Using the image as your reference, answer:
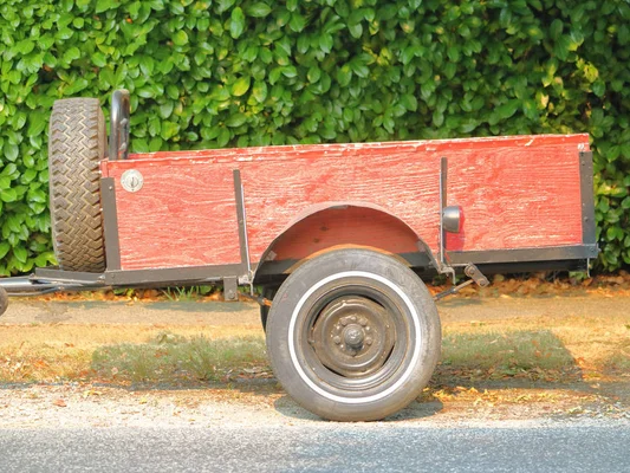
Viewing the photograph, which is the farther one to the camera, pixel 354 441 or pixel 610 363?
pixel 610 363

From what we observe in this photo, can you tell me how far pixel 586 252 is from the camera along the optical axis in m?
10.7

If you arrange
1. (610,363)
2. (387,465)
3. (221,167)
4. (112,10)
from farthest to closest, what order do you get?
1. (112,10)
2. (610,363)
3. (221,167)
4. (387,465)

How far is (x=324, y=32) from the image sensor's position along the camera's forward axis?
15.3m

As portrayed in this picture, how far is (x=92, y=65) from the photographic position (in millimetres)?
15740

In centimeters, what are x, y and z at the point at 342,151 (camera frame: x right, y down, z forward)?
(12, -36, 1055)

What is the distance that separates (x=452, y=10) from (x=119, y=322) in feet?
9.31

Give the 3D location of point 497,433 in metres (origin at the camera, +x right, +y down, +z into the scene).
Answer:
(0.73, 0.78, 9.76)

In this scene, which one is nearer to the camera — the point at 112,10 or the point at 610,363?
the point at 610,363

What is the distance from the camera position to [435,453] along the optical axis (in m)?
9.20

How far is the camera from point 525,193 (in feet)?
34.8

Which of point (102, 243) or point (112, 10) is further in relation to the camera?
point (112, 10)

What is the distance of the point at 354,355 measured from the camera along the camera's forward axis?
1049cm

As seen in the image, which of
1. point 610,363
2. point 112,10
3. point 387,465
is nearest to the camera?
point 387,465

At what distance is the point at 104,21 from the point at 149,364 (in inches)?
127

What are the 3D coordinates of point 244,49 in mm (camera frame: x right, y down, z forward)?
(-445, -1176, 15385)

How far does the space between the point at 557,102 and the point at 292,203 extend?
595 cm

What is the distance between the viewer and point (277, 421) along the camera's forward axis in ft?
34.1

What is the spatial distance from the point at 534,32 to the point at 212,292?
3092 millimetres

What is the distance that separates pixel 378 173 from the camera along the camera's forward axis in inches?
415

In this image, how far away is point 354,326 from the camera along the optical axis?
10445 mm

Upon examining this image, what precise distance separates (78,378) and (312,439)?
3.18 meters

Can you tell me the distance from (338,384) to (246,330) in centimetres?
459
